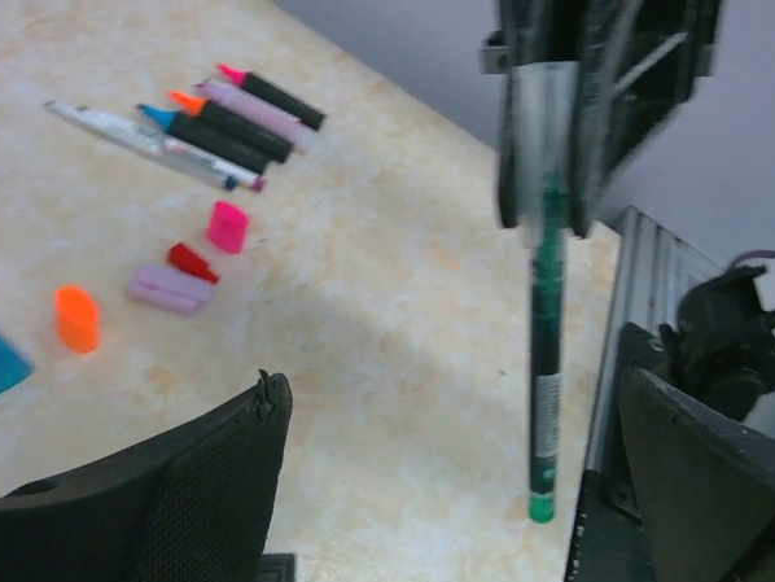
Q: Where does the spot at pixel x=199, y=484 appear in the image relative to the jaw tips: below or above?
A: below
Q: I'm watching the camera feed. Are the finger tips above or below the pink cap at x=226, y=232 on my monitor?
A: below
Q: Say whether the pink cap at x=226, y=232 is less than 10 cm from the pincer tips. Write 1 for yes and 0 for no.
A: 0
